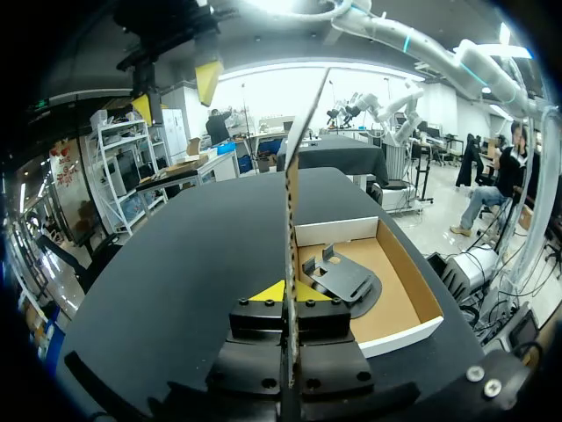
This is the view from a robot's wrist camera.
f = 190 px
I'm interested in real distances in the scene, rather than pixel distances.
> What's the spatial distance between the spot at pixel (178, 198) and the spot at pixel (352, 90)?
roughly 179.5 in
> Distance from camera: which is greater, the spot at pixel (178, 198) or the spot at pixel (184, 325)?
the spot at pixel (178, 198)
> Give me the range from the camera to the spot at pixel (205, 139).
Its depth is about 146.2 in.
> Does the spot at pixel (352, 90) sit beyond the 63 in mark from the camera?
Yes
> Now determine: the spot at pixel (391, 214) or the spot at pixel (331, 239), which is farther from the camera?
The spot at pixel (391, 214) is the farther one.
